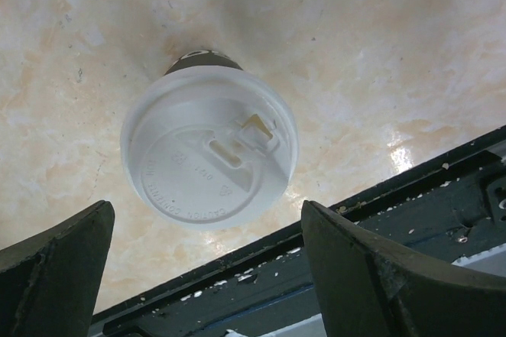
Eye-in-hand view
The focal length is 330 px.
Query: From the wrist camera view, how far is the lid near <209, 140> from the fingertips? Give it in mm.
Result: 31 millimeters
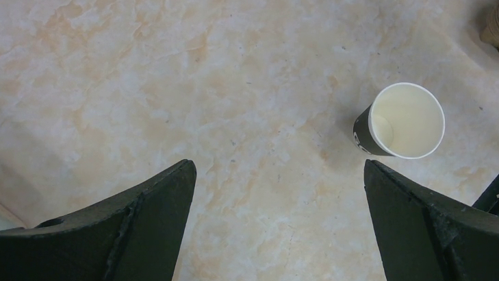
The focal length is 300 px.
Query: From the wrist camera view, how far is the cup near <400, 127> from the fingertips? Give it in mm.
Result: 320 millimeters
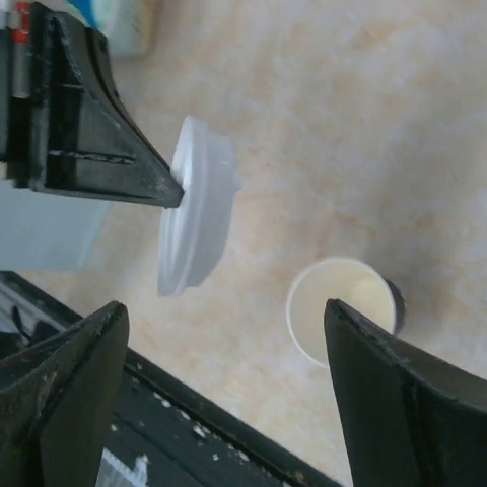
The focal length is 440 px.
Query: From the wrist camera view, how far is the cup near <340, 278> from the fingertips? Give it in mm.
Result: 232 millimeters
